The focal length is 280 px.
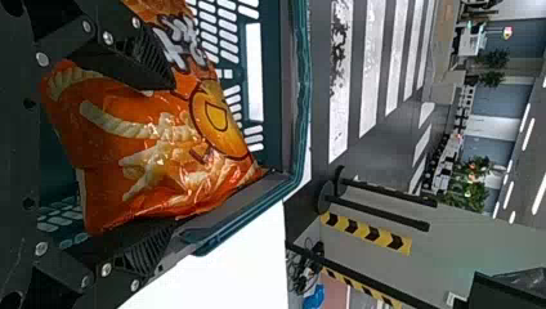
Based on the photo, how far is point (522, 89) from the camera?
448.10 inches

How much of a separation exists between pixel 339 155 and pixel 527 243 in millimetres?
1613

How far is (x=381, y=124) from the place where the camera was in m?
3.712

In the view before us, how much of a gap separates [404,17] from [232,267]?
411.4 centimetres

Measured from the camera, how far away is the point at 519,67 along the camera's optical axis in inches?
443.47

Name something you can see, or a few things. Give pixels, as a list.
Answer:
- glossy orange plastic snack bag (147, 155)

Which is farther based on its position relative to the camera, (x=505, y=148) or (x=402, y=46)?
(x=505, y=148)

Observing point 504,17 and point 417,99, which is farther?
point 504,17

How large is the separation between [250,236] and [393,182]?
5125 millimetres

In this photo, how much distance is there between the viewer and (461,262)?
2.066 meters

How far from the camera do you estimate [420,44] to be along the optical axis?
182.12 inches

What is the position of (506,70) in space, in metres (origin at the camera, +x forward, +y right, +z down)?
(11.525, 9.729, -3.467)

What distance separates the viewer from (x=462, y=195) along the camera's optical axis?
900.1 cm

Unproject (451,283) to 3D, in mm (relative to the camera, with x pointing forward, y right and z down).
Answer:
(2123, 1367, 1005)

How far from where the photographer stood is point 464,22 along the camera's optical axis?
6.994 meters

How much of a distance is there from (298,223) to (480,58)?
44.954ft

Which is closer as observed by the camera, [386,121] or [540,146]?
[386,121]

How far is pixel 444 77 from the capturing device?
21.904 feet
